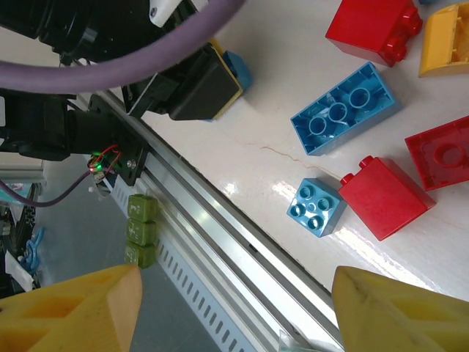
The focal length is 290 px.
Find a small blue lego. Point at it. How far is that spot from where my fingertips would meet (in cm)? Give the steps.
Where the fingertips would meet: at (237, 279), depth ≈ 9.4 cm
Small blue lego: at (315, 207), depth ≈ 20.4 cm
Ahead = object depth - fingertip depth = 20.4 - 9.4 = 11.0 cm
Right of the fingertips ≈ 5.7 cm
Down from the fingertips ≈ -1.1 cm
Straight-line distance = √(ahead² + right² + down²) = √(11.0² + 5.7² + (-1.1)²) = 12.4 cm
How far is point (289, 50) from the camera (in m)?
0.241
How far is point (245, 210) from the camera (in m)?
0.273
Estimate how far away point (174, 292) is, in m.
0.350
